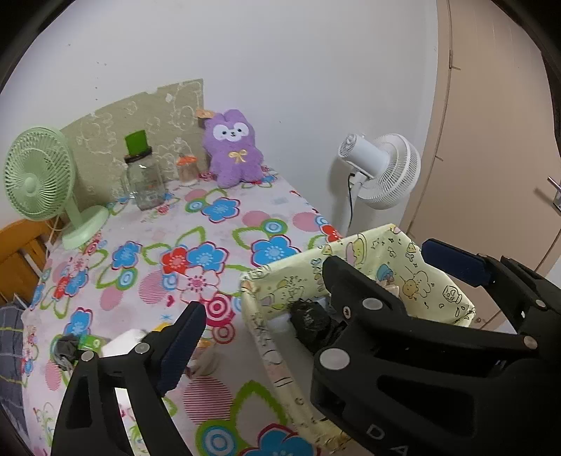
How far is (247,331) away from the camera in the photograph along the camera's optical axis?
0.245 meters

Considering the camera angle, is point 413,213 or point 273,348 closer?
point 273,348

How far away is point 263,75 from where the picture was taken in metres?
0.475

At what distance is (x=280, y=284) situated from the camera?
0.208 m

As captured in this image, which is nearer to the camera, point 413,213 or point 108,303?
point 108,303

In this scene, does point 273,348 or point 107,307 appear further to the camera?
point 107,307

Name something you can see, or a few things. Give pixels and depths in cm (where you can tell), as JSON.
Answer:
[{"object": "small grey wad", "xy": [65, 349]}, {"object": "purple plush", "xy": [233, 153], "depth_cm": 47.4}, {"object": "flowered tablecloth", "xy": [217, 242], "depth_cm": 36.1}]

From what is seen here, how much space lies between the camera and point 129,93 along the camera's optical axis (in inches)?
13.47

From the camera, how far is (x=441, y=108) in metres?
0.670

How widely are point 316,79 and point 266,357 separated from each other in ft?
2.415

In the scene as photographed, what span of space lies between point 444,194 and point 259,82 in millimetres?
985

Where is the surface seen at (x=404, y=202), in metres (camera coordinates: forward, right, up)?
(1.128, 0.723, 0.252)

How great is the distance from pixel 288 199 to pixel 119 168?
0.491 metres

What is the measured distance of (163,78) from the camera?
0.365 m

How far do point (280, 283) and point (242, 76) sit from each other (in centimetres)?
57.0

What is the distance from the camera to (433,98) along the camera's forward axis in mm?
707

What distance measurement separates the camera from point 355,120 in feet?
2.268

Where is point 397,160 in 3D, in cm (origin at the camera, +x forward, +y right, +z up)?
(58.5, 36.6, 27.3)
